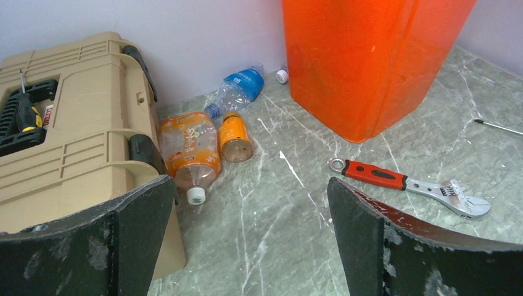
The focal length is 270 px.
**Question:** Turn this picture through a full turn: is the tan toolbox @ [73, 172] then on the right or left of it?
**Answer:** left

**Question:** If you covered the left half of this photo with your hand, would most of the screwdriver @ [28, 115] still be visible?
**Answer:** no

